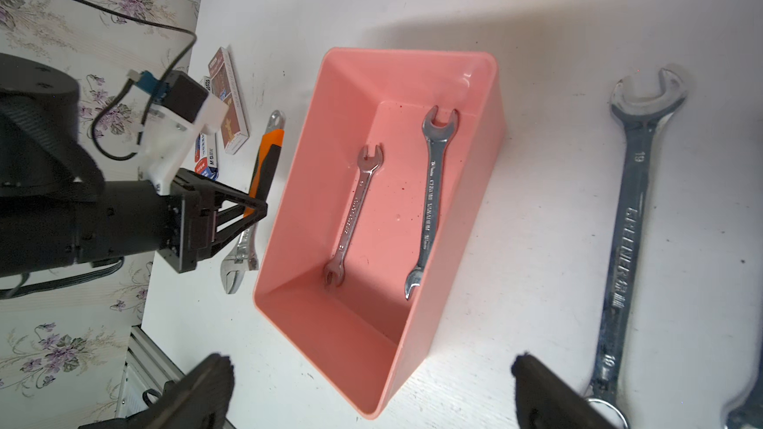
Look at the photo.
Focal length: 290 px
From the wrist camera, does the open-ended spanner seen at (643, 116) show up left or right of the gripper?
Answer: right
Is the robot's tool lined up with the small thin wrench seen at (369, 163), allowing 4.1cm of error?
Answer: yes
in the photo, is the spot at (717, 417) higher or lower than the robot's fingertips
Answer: lower
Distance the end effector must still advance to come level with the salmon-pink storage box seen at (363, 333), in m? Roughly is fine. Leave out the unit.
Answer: 0.14
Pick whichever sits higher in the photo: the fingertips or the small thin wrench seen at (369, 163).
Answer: the small thin wrench seen at (369, 163)
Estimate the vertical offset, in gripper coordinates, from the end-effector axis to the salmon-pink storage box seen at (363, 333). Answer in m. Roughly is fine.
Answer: down 0.14
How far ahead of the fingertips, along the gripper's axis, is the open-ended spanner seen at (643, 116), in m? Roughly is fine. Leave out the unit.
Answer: 0.14
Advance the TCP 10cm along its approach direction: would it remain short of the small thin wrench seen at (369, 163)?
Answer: yes
